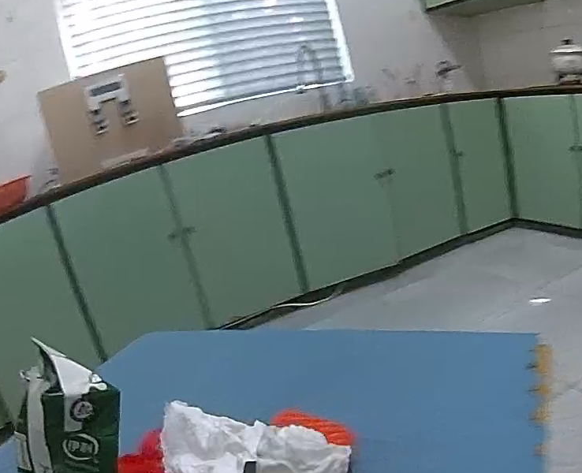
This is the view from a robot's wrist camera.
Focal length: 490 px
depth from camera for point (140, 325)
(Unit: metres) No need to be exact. 1.76
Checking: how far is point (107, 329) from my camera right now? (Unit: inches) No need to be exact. 67
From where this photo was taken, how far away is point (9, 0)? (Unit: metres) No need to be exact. 1.83
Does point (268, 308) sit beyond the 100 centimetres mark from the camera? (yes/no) yes
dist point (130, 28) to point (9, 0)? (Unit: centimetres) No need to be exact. 64
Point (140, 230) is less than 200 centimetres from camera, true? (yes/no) yes
